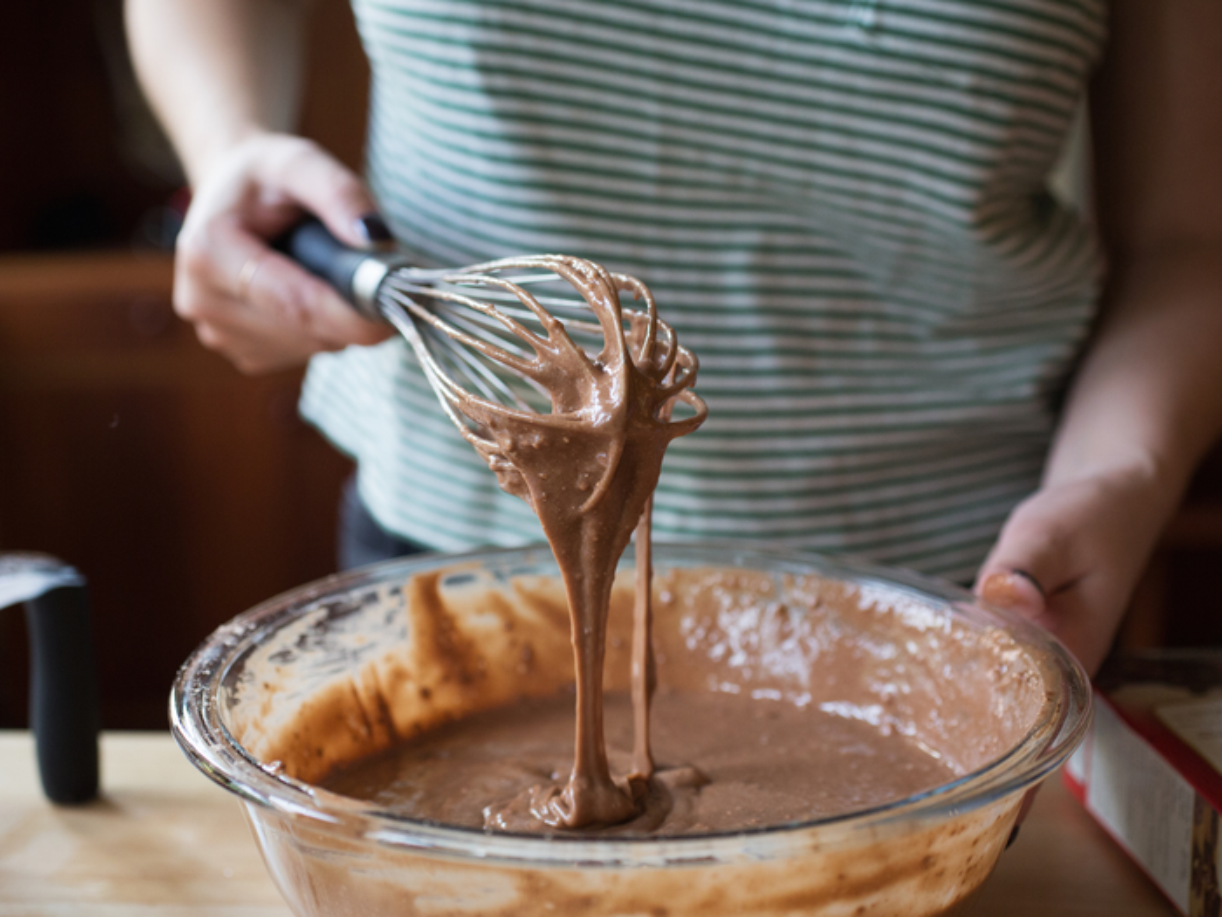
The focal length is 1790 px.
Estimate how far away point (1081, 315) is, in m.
0.71
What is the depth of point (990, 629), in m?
0.55
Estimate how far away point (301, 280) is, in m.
0.63
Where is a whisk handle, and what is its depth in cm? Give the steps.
Location: (337, 264)
Opposite edges: (288, 231), (376, 292)
Apparent span = √((376 − 288)² + (292 − 231)²) = 107 px
Actual span ≈ 3.6 cm
Distance from the camera = focal length × actual span ÷ apparent span = 1790 × 3.6 ÷ 107 = 60.2 cm
